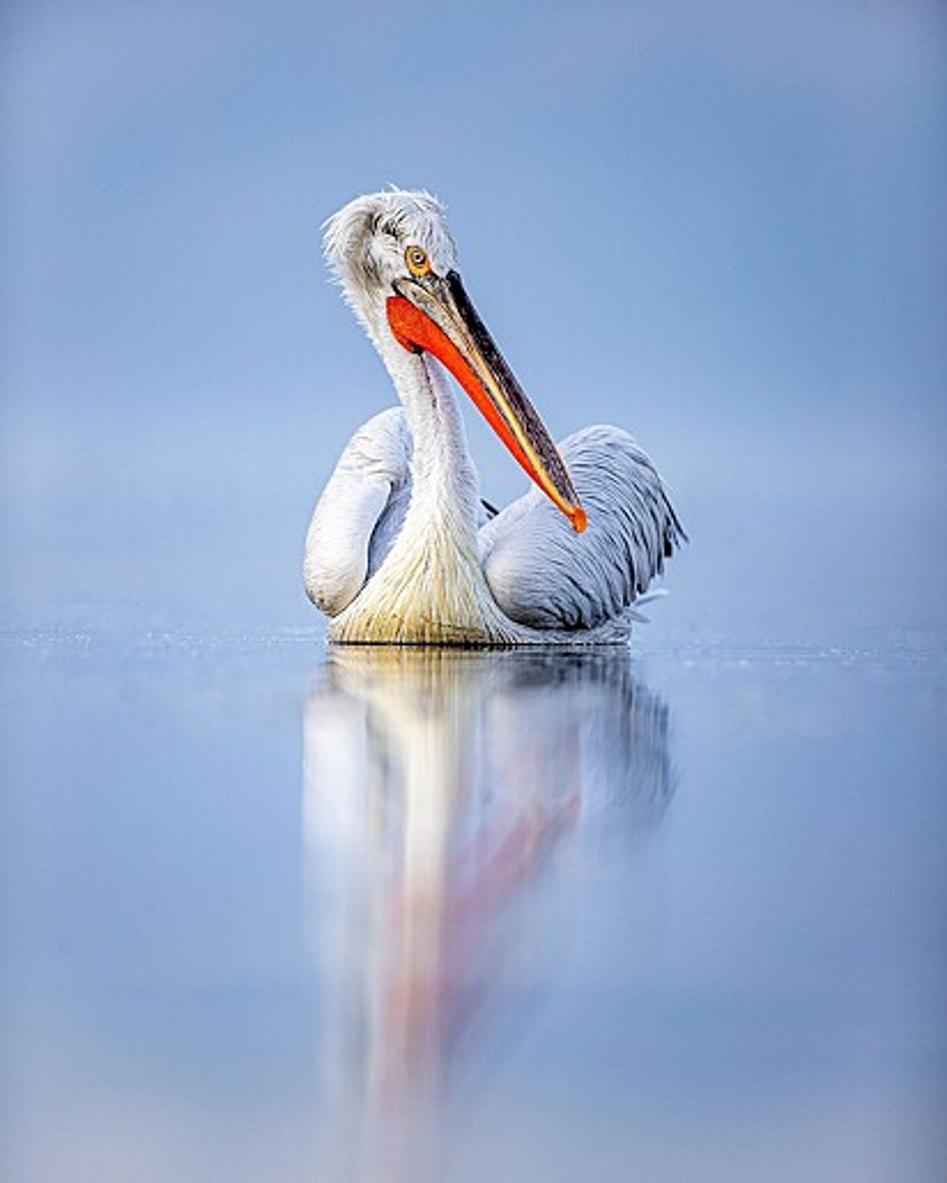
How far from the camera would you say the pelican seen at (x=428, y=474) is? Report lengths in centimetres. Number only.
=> 313.9
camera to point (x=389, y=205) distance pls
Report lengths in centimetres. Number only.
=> 312.8
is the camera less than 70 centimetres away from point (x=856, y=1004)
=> no
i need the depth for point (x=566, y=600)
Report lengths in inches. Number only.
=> 122.4
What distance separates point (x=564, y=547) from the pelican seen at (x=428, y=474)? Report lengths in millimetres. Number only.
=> 193
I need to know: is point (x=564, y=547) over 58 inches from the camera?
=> yes
